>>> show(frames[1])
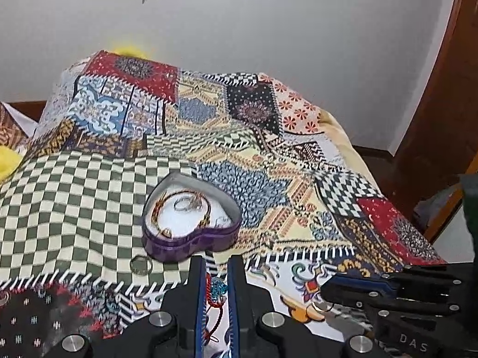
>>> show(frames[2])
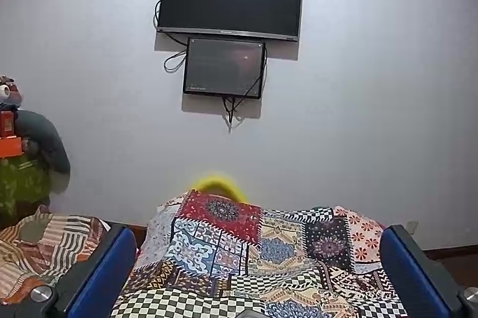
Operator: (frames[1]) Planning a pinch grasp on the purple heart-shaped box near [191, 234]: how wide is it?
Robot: 9.9cm
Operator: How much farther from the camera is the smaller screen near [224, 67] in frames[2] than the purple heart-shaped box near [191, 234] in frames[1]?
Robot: 126.6cm
